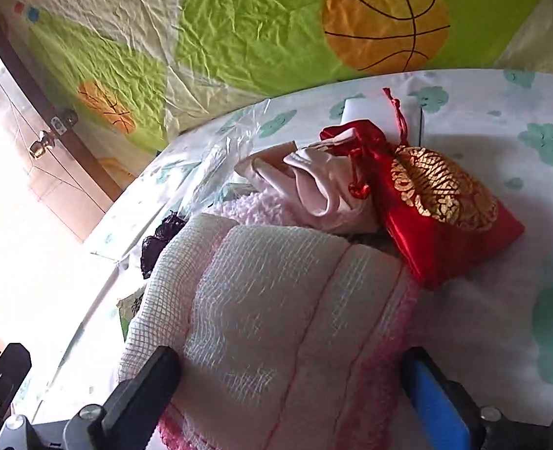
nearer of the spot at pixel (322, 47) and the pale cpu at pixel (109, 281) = Not found.
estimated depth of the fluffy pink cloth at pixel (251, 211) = 145 mm.
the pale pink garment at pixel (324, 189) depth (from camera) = 132 mm.
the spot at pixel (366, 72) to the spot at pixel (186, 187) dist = 261 mm.
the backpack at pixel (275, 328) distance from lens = Can't see any backpack.
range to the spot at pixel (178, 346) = 99 mm.
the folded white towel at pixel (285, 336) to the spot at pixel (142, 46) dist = 499 mm.
